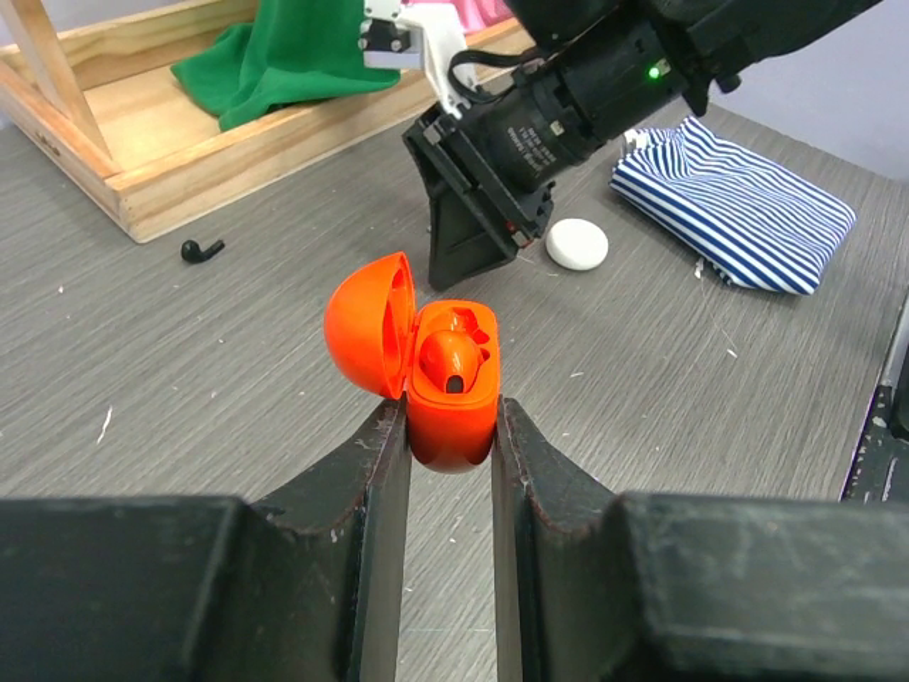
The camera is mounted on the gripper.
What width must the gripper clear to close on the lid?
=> 0.8in.
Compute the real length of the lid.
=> 1.2in.
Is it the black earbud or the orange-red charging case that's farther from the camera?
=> The black earbud.
